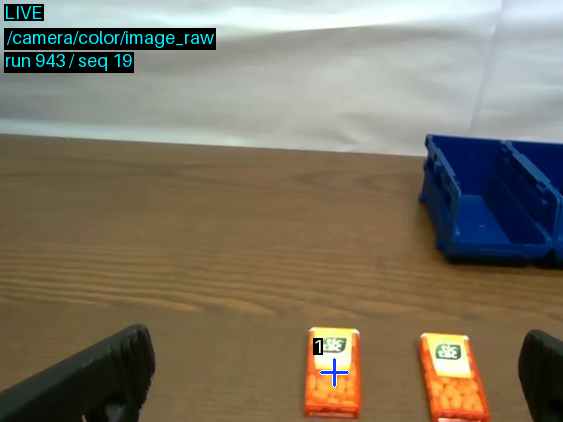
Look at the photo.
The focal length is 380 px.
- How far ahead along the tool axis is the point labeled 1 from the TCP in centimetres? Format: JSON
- {"answer_cm": 11.3}
